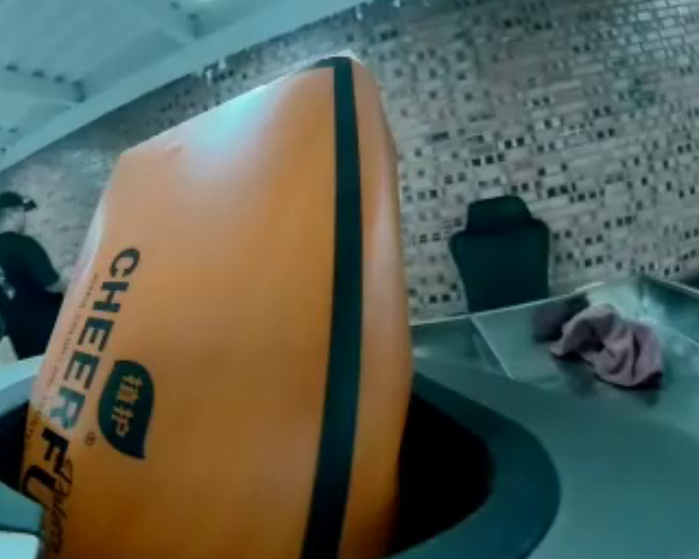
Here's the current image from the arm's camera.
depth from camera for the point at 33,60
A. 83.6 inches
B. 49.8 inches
A
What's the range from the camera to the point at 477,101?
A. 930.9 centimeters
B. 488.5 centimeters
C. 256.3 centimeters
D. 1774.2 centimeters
C
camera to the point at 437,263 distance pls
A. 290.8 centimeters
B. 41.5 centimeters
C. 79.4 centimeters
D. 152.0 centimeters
A
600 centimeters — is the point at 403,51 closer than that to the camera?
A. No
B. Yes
B
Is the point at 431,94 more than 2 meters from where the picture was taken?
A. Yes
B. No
A
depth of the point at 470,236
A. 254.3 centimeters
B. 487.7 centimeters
A
